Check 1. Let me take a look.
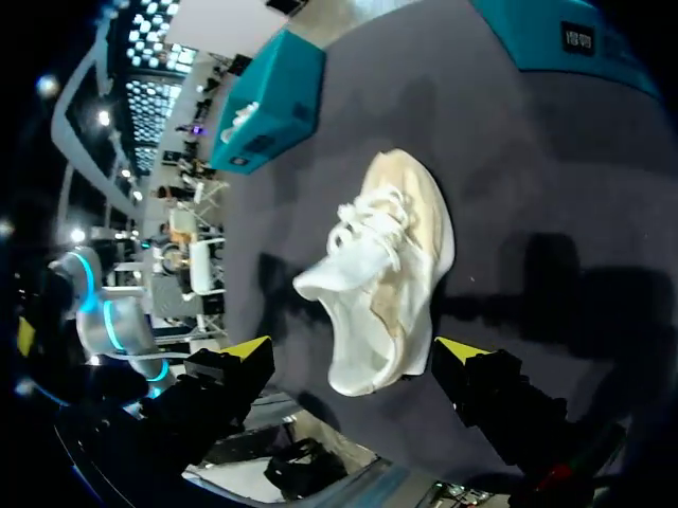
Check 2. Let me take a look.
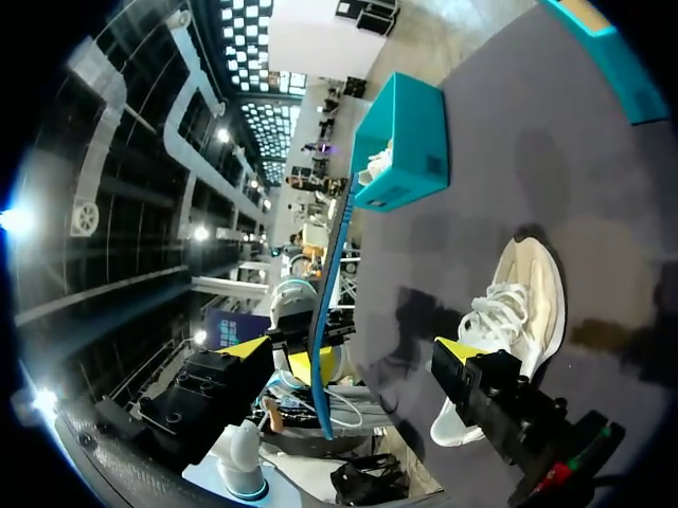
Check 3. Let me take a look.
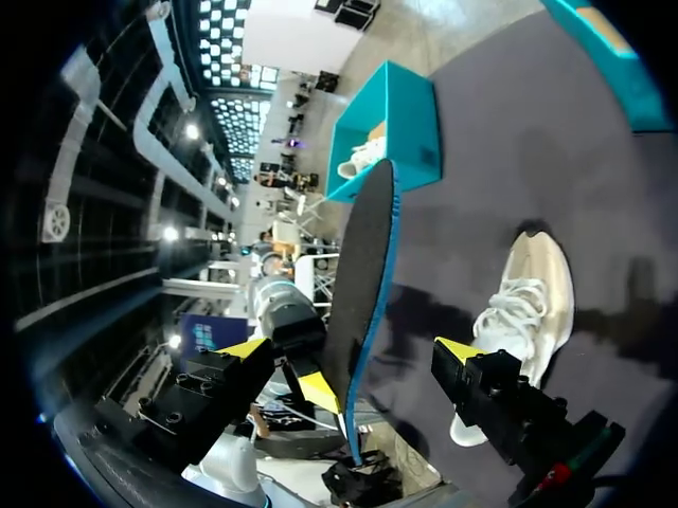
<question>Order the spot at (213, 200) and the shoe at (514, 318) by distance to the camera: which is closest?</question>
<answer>The shoe at (514, 318)</answer>
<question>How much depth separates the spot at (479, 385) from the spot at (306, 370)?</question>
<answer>122mm</answer>
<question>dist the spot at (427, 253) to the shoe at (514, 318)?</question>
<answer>286mm</answer>
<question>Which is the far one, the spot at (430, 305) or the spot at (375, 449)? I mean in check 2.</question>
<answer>The spot at (375, 449)</answer>
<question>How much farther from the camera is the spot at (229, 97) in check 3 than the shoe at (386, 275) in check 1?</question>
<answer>4567mm</answer>
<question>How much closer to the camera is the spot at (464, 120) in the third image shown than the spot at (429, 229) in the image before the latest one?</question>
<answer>154mm</answer>
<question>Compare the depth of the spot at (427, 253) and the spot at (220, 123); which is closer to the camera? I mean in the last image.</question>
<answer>The spot at (427, 253)</answer>
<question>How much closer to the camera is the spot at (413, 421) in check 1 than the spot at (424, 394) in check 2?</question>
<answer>147mm</answer>
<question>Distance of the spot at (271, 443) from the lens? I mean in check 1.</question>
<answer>1831mm</answer>
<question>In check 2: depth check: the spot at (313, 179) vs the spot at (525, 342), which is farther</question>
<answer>The spot at (313, 179)</answer>
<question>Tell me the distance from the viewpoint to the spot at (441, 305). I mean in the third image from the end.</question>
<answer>256mm</answer>
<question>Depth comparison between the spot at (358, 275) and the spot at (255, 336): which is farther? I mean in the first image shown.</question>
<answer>The spot at (255, 336)</answer>
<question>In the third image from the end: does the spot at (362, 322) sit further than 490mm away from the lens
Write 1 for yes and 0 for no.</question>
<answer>0</answer>
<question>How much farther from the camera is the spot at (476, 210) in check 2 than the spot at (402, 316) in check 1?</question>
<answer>150mm</answer>
